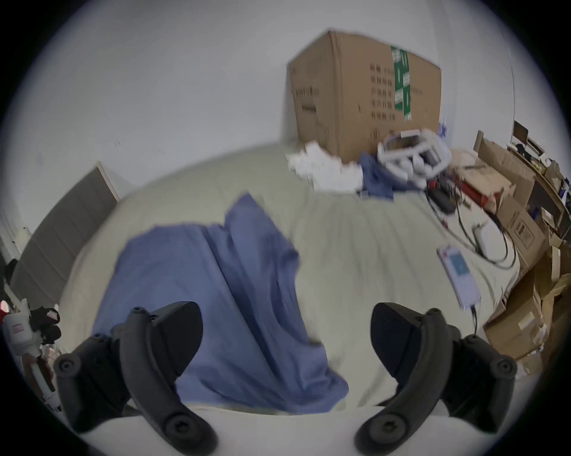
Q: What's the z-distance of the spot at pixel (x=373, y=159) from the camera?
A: 0.464 m from the camera.
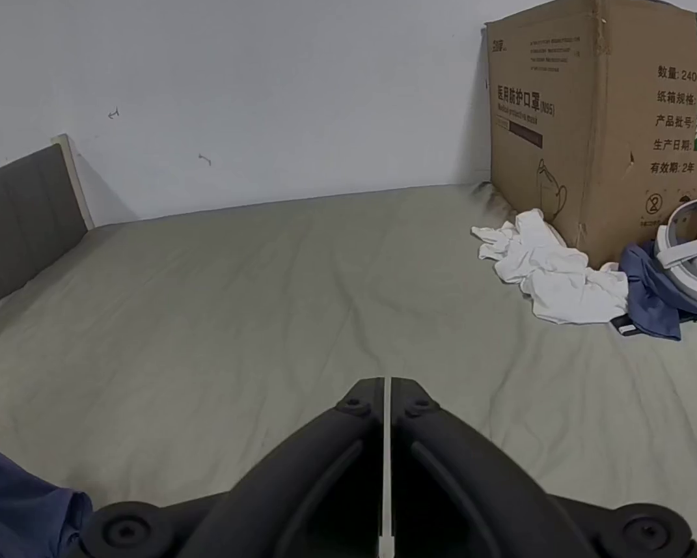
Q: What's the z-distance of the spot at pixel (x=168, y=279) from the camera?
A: 0.792 m from the camera.
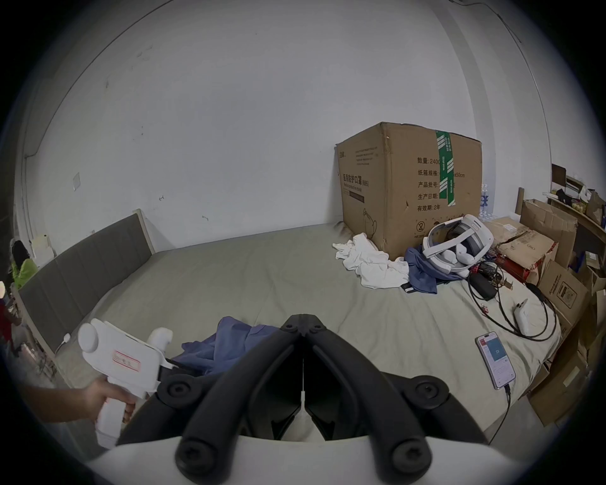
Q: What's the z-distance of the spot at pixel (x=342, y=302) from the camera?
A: 0.479 m from the camera.
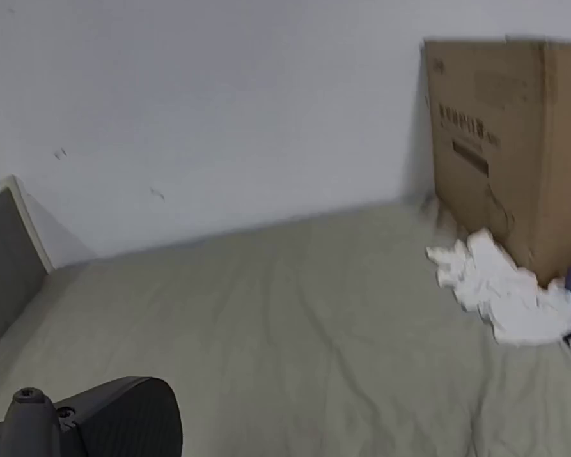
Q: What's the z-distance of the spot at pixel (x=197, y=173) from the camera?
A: 1.170 m from the camera.
